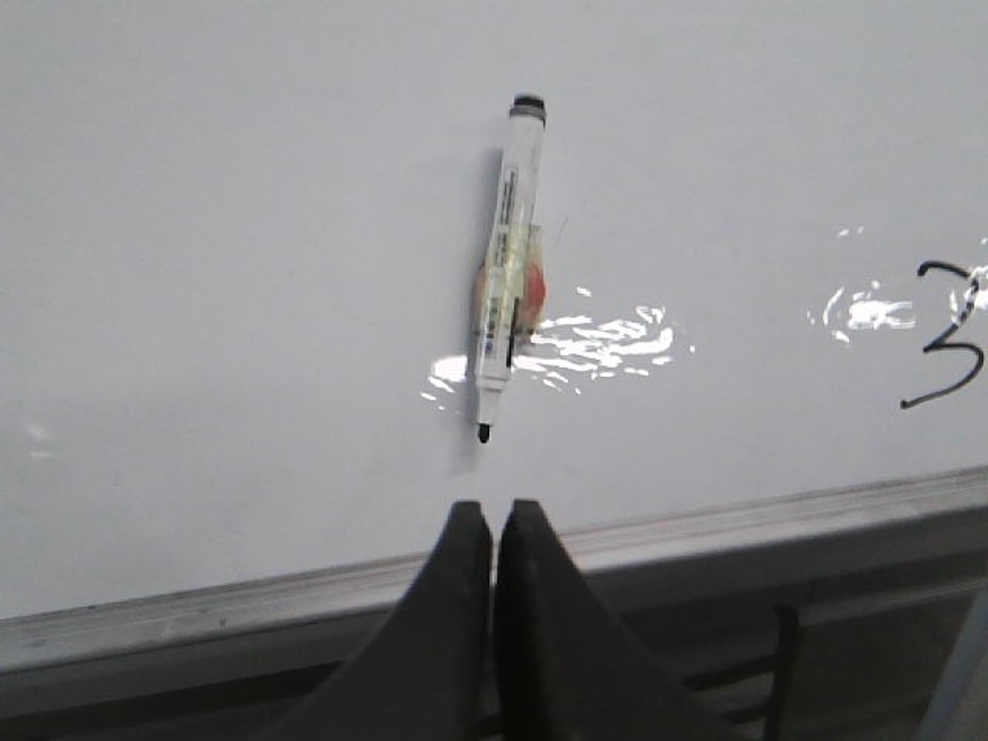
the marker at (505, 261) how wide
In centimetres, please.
1.6 cm
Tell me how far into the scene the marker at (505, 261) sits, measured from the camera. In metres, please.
0.299 m
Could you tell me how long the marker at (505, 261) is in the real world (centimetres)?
13.7 cm
